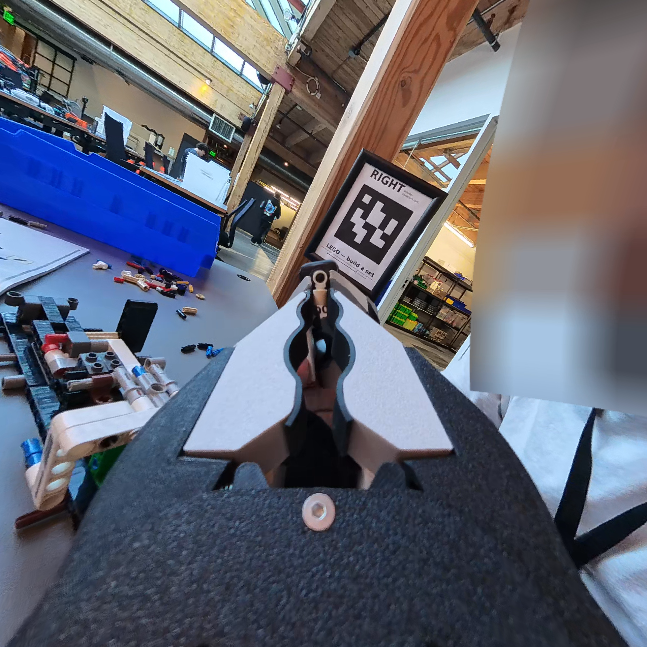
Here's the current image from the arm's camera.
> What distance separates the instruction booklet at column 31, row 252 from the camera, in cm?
The camera sees the instruction booklet at column 31, row 252 at a depth of 29.0 centimeters.
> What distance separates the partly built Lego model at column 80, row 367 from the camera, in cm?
The camera sees the partly built Lego model at column 80, row 367 at a depth of 14.1 centimeters.
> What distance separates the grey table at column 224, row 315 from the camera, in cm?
The camera sees the grey table at column 224, row 315 at a depth of 40.3 centimeters.
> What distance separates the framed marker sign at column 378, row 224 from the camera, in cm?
The camera sees the framed marker sign at column 378, row 224 at a depth of 70.4 centimeters.
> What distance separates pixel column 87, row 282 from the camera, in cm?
The camera sees pixel column 87, row 282 at a depth of 29.8 centimeters.
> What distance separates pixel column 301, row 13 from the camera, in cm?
The camera sees pixel column 301, row 13 at a depth of 390.3 centimeters.
